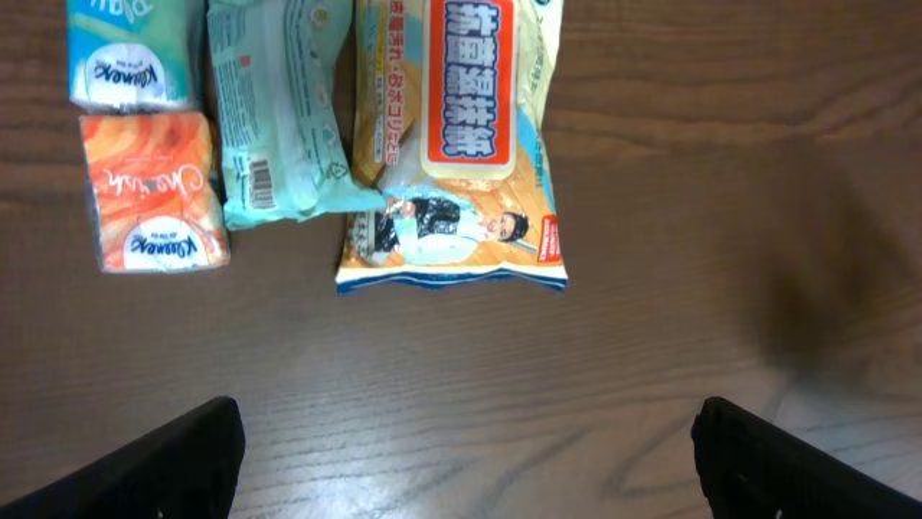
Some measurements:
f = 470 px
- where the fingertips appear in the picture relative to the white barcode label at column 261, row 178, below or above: below
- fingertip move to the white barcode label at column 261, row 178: 9.9 centimetres left; 0.8 centimetres up; 15.1 centimetres forward
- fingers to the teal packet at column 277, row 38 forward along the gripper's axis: 16.7 centimetres
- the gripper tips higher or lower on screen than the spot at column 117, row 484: higher
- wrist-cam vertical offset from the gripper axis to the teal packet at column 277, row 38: 7.0 centimetres up
